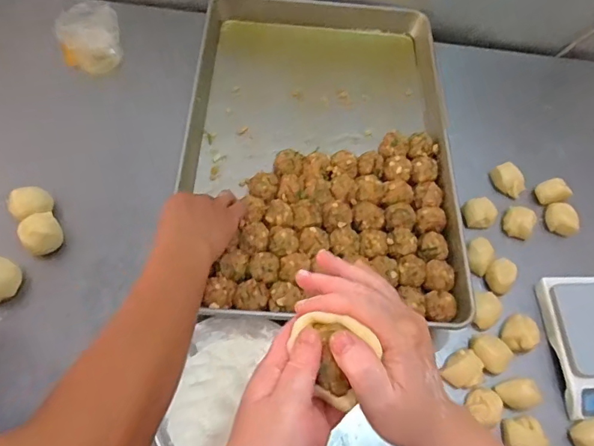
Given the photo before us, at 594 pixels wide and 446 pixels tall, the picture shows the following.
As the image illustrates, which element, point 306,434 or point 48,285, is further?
point 48,285

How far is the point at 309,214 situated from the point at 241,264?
124mm

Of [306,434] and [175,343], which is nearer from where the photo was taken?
[306,434]

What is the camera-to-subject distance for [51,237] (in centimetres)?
64.3

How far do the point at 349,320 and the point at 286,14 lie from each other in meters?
0.823

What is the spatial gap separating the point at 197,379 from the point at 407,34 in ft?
2.427

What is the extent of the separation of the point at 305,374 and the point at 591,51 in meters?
1.033

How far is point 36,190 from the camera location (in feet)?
2.223

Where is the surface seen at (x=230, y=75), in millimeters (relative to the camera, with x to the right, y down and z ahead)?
(-117, -262, 838)

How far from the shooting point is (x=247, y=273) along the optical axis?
0.619m

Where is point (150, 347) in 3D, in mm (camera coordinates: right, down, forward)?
(-102, 87, 330)

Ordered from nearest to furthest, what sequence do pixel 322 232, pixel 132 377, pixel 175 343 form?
1. pixel 132 377
2. pixel 175 343
3. pixel 322 232

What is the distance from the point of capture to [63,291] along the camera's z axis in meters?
0.683

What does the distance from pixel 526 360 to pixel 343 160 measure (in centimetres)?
39.6

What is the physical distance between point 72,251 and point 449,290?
0.553 m

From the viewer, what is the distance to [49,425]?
264 millimetres

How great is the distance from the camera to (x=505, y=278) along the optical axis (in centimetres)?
67.8

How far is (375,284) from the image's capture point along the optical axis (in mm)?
358

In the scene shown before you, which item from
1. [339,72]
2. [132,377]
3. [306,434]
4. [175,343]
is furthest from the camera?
[339,72]

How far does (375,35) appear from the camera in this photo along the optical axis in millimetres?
927

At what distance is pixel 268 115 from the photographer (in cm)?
80.6

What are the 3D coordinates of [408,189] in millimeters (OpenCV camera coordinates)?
(169, -50, 712)

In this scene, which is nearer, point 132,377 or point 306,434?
point 306,434
